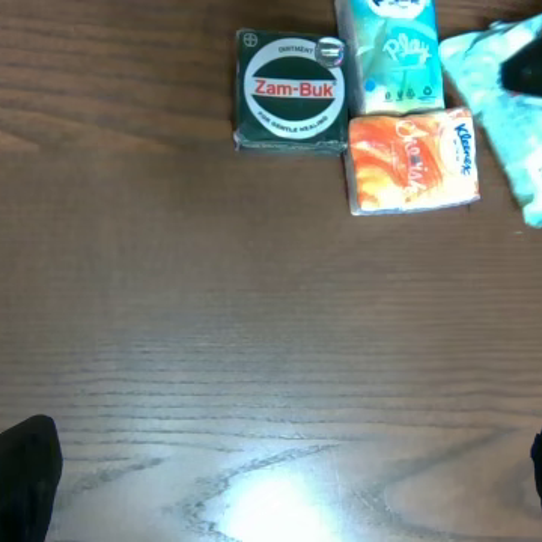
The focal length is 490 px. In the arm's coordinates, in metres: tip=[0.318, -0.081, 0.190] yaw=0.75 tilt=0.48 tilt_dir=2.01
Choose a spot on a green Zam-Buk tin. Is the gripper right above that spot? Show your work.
Green Zam-Buk tin: pixel (292, 107)
Going straight down, the gripper lands at: (241, 327)
Gap right in the picture ≈ 0.026 m
Gap up in the picture ≈ 0.125 m
Picture right, in the arm's axes = (cos(yaw), sin(yaw)) = (cos(0.75), sin(0.75)) = (0.732, 0.682)
Picture up, in the arm's axes = (-sin(yaw), cos(yaw)) = (-0.682, 0.732)
Move = gap right * picture right + gap up * picture up = 0.026 * (0.732, 0.682) + 0.125 * (-0.682, 0.732) = (-0.066, 0.109) m
Goal = tip + move = (0.318, -0.081) + (-0.066, 0.109) = (0.252, 0.028) m
Length of the move = sqrt((-0.066)^2 + 0.109^2) = 0.127 m
Lined up (within 0.02 m)? 0.127 >= 0.02, so no
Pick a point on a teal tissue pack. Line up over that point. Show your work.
Teal tissue pack: pixel (386, 27)
Going straight down, the gripper lands at: (241, 327)
Gap right in the picture ≈ 0.076 m
Gap up in the picture ≈ 0.168 m
Picture right, in the arm's axes = (cos(yaw), sin(yaw)) = (cos(0.75), sin(0.75)) = (0.732, 0.682)
Picture up, in the arm's axes = (-sin(yaw), cos(yaw)) = (-0.682, 0.732)
Move = gap right * picture right + gap up * picture up = 0.076 * (0.732, 0.682) + 0.168 * (-0.682, 0.732) = (-0.059, 0.175) m
Goal = tip + move = (0.318, -0.081) + (-0.059, 0.175) = (0.259, 0.094) m
Length of the move = sqrt((-0.059)^2 + 0.175^2) = 0.185 m
Lined up before the move (within 0.02 m)? 0.185 >= 0.02, so no
